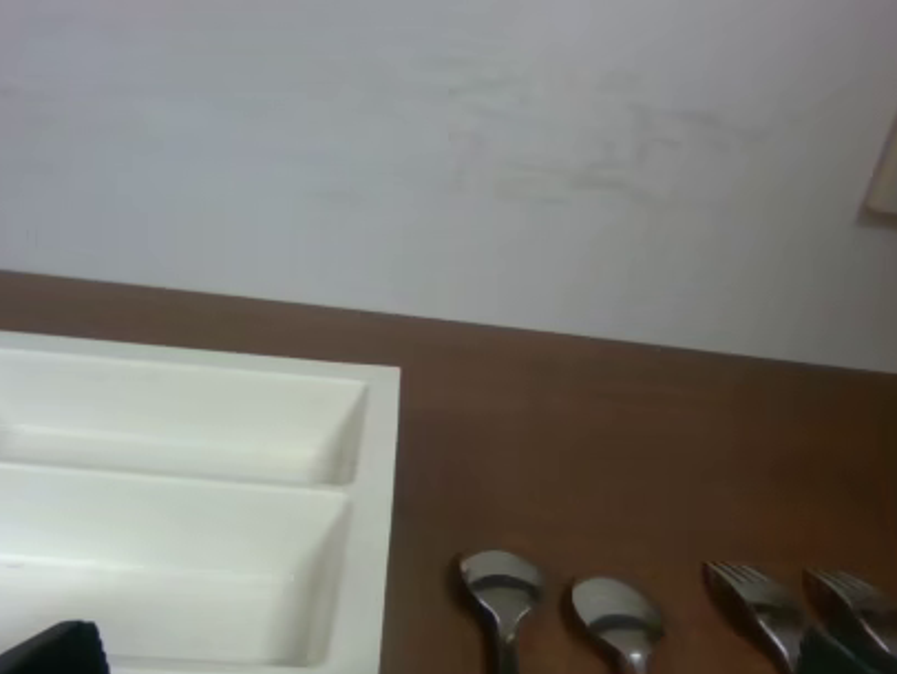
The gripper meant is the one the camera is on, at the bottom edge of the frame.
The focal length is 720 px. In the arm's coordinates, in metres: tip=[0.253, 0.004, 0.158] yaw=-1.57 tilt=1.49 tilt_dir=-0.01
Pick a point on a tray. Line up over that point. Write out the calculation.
Tray: at (9, 482)
Going straight down, the gripper lands: below the picture
Error right in the picture: about -0.177 m
Error up in the picture: about 0.188 m
Picture right, in the arm's axes = (cos(yaw), sin(yaw)) = (cos(-1.57), sin(-1.57)) = (0.001, -1.000)
Picture up, in the arm's axes = (-sin(yaw), cos(yaw)) = (1.000, 0.001)
Move = error right * picture right + error up * picture up = -0.177 * (0.001, -1.000) + 0.188 * (1.000, 0.001) = (0.188, 0.177) m
New position = tip + move = (0.253, 0.004) + (0.188, 0.177) = (0.441, 0.181) m
Distance to move = sqrt(0.188^2 + 0.177^2) = 0.258 m
Lined up to begin with (within 0.02 m)? 0.258 >= 0.02, so no
